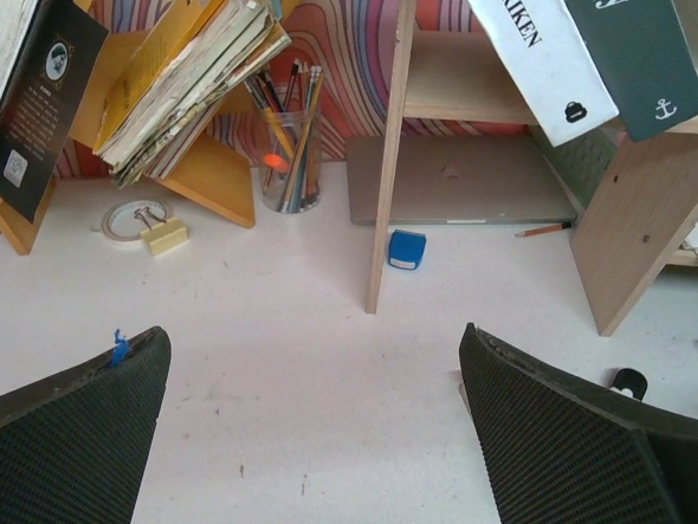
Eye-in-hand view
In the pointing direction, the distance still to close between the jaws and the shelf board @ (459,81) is 26.8 cm.
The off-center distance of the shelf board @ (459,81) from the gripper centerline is 11.2 cm to the right.
